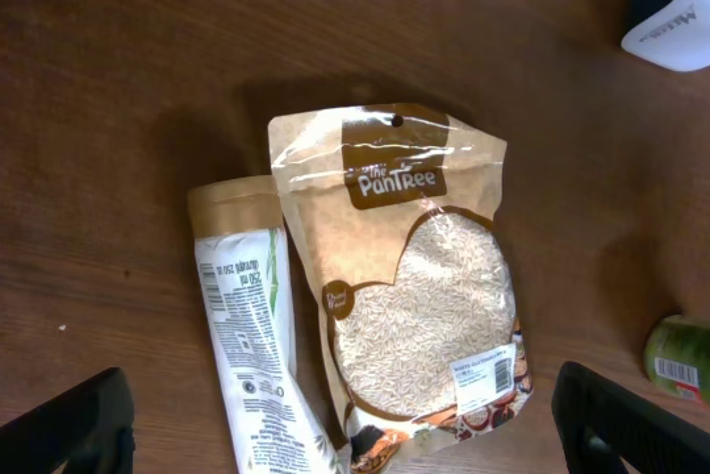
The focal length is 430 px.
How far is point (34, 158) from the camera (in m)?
0.226
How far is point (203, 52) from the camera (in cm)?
25.2
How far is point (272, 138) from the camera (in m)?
0.242
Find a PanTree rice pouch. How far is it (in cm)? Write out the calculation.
Pixel: (387, 170)
Opposite edges: (375, 105), (464, 438)
Size in the image = sqrt((464 - 375)**2 + (438 - 105)**2) = 345 px
Real size ~ 22.3 cm
Depth = focal length * real size / size in the image = 430 * 22.3 / 345 = 27.8 cm
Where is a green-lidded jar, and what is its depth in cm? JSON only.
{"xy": [705, 356], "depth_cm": 31.5}
